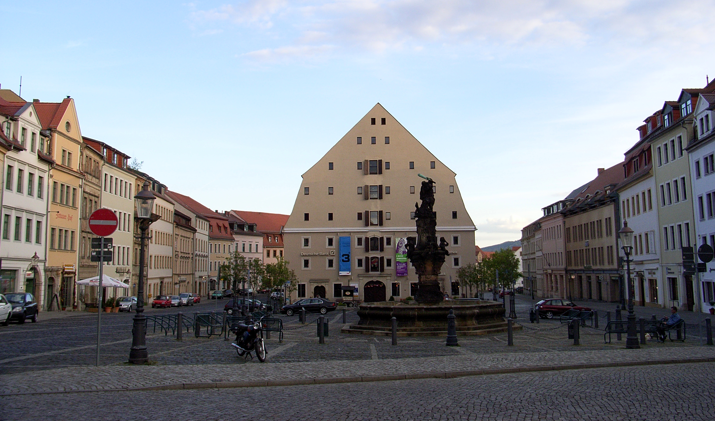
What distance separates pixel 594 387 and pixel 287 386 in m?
5.93

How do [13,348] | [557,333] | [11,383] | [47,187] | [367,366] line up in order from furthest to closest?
[47,187]
[557,333]
[13,348]
[367,366]
[11,383]

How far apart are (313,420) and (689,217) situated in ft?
137

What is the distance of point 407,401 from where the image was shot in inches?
411

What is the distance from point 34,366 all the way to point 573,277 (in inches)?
2735

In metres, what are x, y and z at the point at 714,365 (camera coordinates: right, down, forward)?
(8.62, 3.73, 14.85)

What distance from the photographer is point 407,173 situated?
227ft

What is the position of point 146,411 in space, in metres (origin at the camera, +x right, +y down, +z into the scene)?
(-3.33, 3.17, 9.71)

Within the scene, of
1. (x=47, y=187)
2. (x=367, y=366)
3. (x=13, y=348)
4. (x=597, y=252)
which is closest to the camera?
(x=367, y=366)

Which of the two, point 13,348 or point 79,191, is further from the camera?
point 79,191

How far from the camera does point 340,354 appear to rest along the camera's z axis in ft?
56.9

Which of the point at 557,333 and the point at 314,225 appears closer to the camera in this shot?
the point at 557,333

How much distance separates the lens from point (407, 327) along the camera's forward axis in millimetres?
23796

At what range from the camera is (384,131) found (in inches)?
2749

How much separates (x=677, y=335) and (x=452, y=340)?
8533mm

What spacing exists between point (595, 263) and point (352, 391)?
61878mm

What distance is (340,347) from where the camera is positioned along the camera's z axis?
19466 millimetres

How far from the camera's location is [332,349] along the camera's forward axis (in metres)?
18.9

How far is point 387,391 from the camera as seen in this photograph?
38.0 ft

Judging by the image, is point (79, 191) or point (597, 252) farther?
point (597, 252)

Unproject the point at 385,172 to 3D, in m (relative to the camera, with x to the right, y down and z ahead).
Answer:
(3.15, -4.24, 69.38)

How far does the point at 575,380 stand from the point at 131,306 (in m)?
42.3

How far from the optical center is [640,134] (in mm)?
58939
